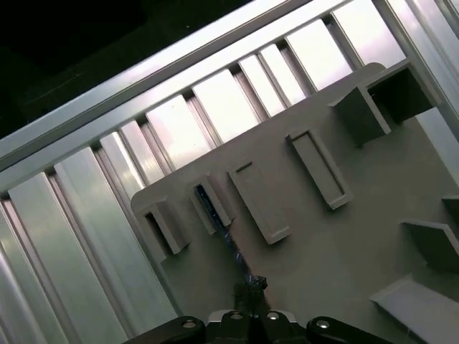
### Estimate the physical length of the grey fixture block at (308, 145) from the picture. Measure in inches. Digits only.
2.2

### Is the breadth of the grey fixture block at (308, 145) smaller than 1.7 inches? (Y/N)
Y

